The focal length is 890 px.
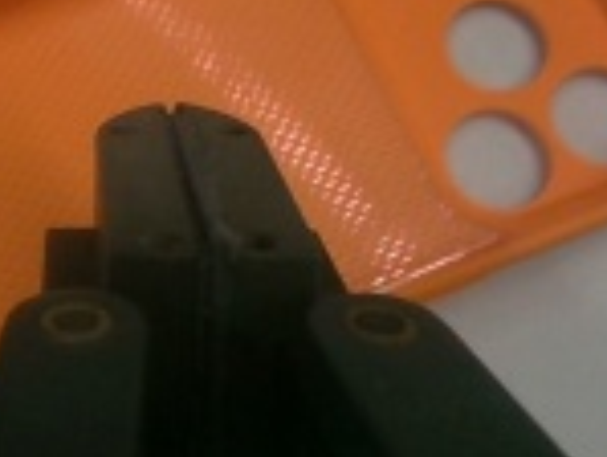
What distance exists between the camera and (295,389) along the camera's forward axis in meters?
0.08

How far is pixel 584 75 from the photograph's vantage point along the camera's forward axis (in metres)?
0.17

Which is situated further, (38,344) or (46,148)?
(46,148)

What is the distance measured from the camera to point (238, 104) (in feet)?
0.50

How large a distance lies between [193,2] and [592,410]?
9.2 centimetres

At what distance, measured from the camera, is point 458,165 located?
0.525 feet

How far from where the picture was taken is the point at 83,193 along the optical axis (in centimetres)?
14.6

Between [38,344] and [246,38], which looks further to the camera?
[246,38]

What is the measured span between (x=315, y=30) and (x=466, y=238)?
0.04 metres

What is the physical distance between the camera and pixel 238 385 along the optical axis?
7.9 cm

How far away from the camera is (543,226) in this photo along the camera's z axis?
0.521ft

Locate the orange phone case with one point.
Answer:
(205,87)

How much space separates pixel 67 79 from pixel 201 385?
0.284 feet

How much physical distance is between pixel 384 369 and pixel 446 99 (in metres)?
0.10

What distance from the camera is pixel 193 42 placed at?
154 mm

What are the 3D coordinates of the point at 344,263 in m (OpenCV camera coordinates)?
(0.006, 0.005, 0.151)

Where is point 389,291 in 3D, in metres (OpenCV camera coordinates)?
(0.013, 0.010, 0.151)

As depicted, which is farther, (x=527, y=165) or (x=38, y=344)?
(x=527, y=165)
